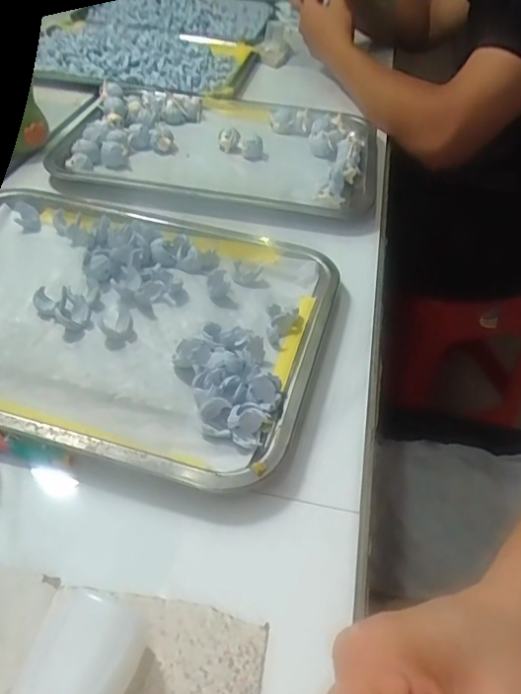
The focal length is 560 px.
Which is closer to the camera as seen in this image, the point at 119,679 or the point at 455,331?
the point at 119,679

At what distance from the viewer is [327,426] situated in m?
0.381

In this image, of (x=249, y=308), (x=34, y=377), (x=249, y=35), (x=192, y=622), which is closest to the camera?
(x=192, y=622)

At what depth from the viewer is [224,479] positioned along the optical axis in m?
0.323

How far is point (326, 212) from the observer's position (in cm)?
55.8

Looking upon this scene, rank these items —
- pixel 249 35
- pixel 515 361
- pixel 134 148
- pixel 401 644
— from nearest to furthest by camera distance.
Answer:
1. pixel 401 644
2. pixel 134 148
3. pixel 249 35
4. pixel 515 361

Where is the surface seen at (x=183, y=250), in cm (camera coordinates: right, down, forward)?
(-6.9, -8.5, 49.2)

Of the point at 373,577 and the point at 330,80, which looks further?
the point at 330,80

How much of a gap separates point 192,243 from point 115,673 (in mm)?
346

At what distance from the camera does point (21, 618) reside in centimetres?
27.7

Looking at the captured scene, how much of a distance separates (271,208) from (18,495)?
1.160 feet

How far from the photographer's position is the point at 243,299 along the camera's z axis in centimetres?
46.9

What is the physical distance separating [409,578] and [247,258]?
0.464 meters

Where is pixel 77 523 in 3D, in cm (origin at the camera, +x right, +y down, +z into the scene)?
(-10.5, 10.2, 32.0)

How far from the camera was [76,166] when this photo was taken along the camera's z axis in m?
0.610

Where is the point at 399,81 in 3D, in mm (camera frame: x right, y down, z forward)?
(174, -334, 697)

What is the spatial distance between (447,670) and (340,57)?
0.793 meters

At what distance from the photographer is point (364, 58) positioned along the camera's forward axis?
0.735 meters

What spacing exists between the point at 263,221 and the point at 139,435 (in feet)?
0.914

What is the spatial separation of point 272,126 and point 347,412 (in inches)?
18.72

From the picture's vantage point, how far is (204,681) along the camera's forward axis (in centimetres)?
26.1

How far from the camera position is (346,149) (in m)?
0.637
